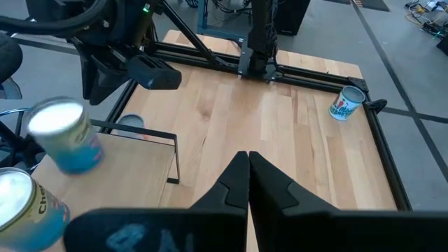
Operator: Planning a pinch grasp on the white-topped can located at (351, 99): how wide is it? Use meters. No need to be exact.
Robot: 0.06 m.
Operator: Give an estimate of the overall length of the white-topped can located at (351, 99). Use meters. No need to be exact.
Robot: 0.11 m.
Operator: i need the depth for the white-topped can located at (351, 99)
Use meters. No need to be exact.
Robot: 0.63 m.
